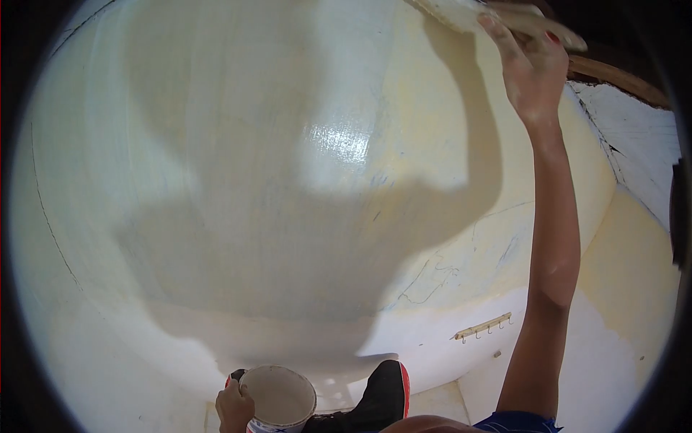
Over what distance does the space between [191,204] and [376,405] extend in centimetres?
67.8

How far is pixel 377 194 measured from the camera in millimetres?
334

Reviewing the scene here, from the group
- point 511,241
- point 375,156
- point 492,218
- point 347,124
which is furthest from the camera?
point 511,241

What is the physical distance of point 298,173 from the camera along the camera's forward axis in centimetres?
29.4

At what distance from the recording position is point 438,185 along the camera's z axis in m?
0.346

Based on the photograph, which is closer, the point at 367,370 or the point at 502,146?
the point at 502,146

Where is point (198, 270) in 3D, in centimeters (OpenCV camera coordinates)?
(-29.4, 10.5, 34.5)

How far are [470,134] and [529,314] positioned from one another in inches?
11.66

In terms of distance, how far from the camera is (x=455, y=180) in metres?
0.345

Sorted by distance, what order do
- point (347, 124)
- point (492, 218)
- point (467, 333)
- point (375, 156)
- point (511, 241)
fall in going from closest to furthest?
point (347, 124), point (375, 156), point (492, 218), point (511, 241), point (467, 333)

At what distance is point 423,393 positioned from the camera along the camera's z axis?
1740mm

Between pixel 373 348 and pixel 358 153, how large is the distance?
67.8cm

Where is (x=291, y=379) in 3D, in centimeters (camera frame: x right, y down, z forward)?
(-15.1, 41.5, 43.5)

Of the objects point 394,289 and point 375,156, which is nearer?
point 375,156

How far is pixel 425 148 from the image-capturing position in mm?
307

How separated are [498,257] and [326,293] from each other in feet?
1.521

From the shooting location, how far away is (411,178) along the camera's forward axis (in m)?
0.329

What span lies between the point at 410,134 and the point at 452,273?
0.363m

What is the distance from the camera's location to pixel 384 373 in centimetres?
64.4

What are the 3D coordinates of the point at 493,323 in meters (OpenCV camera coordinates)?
(0.697, 0.530, 0.825)

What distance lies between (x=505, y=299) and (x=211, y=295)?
3.343 ft

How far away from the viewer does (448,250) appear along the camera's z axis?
43.8 cm

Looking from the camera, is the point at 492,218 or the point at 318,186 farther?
the point at 492,218
